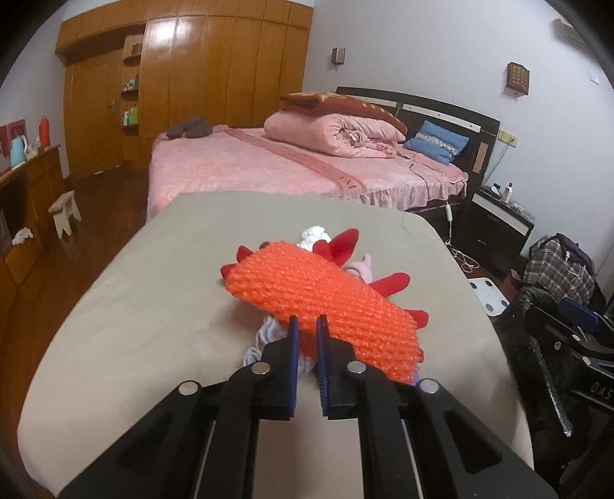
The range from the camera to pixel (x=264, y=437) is 137 millimeters.
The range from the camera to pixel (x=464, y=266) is 1270 millimeters.
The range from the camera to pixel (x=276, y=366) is 81 millimeters.
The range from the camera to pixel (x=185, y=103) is 2131 millimeters.
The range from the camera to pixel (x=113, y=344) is 167 millimeters.
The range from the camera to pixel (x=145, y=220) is 1368 millimeters.
